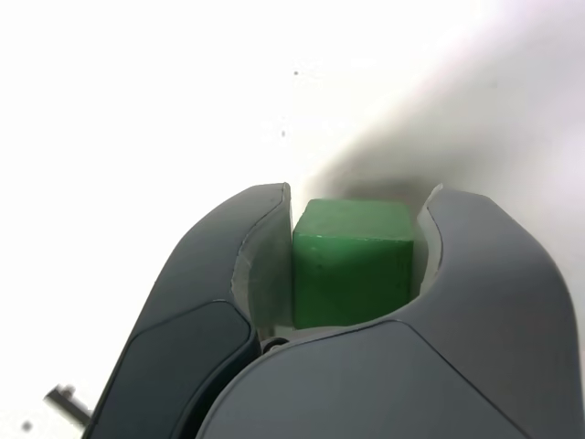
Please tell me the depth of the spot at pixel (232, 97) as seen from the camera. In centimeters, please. Somewhere near 21.5 cm.
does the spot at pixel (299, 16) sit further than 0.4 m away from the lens no
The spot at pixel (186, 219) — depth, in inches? Roughly 9.6 in from the viewpoint.
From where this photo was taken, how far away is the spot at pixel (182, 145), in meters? I'd estimate 0.227 m.
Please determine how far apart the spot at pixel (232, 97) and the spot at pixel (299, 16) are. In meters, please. Somewhere around 0.059 m.
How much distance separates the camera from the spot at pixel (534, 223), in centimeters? It's roughly 22.4 cm from the lens.
